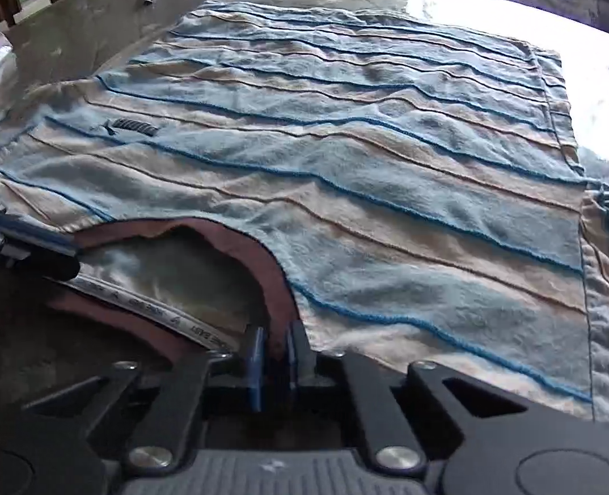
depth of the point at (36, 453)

It's 0.049m away.

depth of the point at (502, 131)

It's 0.268m away.

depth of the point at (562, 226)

It's 0.206m away.

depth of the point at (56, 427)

It's 0.056m away.

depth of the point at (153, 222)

It's 0.219m away.

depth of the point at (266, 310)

It's 0.182m away.

